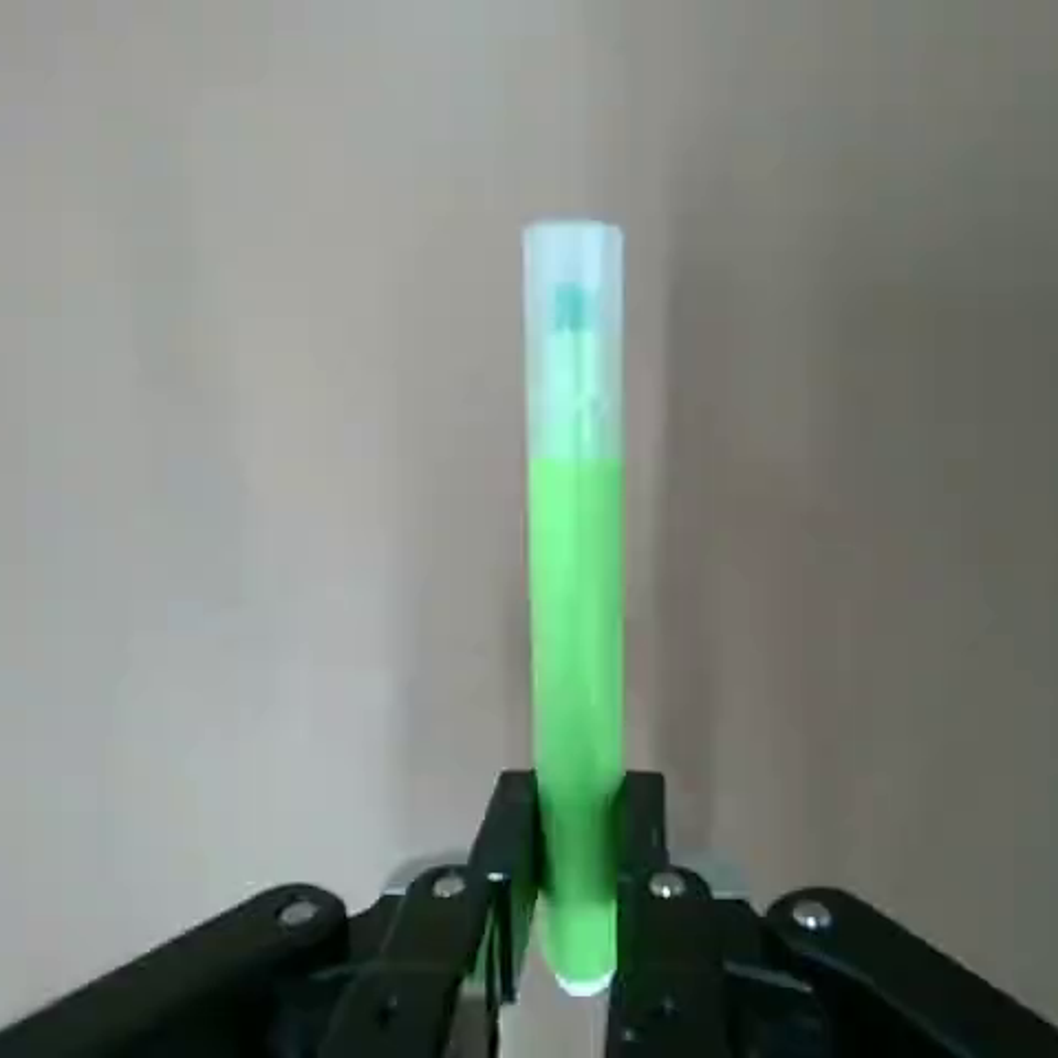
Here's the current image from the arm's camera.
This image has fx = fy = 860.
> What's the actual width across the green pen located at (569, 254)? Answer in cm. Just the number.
1.4
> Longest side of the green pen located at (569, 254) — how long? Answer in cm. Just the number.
12.6
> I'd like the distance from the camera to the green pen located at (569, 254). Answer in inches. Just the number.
5.1
